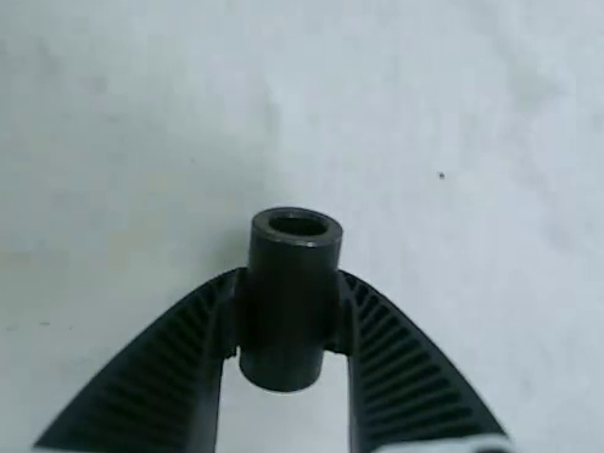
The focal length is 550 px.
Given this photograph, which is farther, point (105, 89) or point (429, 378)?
point (105, 89)

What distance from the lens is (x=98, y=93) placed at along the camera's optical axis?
0.427ft

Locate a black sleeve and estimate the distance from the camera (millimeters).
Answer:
(296, 249), 112 millimeters

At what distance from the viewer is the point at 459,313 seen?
140 millimetres

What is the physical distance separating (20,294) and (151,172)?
0.153 feet

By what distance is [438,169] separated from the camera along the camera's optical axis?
0.132 metres

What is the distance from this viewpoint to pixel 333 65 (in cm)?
12.8

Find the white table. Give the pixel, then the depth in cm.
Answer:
(498, 84), 12.8 cm

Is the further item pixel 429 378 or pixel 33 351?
pixel 33 351

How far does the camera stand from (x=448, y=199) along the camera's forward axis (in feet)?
0.439

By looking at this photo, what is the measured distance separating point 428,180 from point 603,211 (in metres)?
0.044

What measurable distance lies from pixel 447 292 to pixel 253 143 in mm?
61

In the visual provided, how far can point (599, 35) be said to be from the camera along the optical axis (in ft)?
0.410

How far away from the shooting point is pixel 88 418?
0.087 meters

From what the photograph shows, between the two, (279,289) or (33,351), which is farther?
(33,351)

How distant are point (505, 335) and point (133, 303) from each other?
96 millimetres

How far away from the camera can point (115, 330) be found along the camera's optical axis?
0.143 m

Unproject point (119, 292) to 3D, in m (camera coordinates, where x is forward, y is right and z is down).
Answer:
(0.141, -0.046, 0.017)

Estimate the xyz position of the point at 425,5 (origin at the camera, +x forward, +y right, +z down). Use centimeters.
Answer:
(12.4, 2.8, -5.0)
